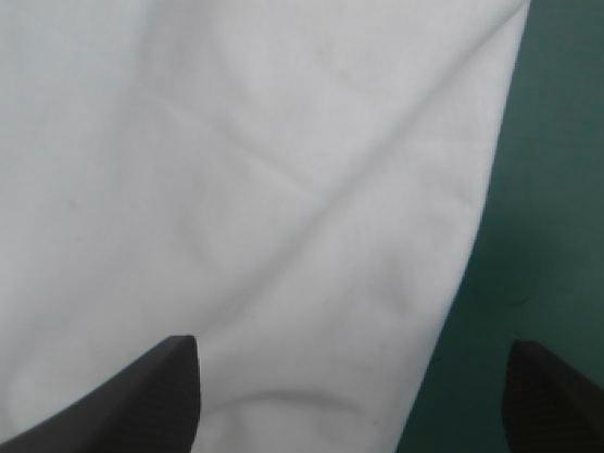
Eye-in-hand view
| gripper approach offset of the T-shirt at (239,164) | 6cm |
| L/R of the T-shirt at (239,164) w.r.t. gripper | left |
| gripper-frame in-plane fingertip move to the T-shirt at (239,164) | left: 3cm and up: 4cm |
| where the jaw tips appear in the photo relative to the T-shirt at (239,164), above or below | below |
